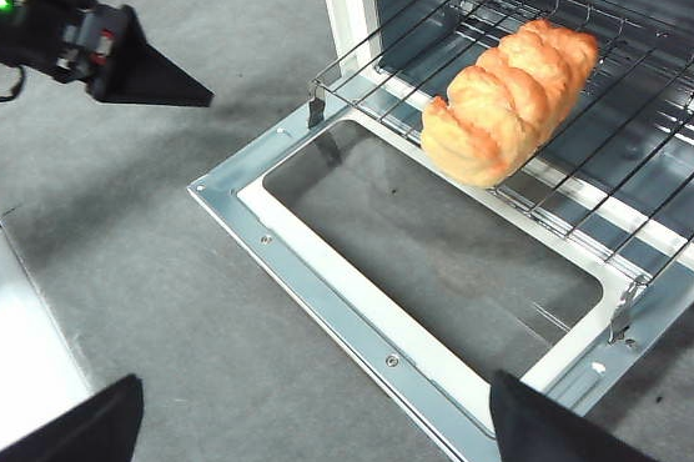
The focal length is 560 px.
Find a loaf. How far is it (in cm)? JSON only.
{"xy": [507, 104], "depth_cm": 28.9}
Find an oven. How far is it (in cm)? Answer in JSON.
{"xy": [548, 276], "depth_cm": 36.3}
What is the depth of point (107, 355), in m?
0.40
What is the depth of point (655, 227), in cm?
30.9
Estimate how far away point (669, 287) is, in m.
0.32
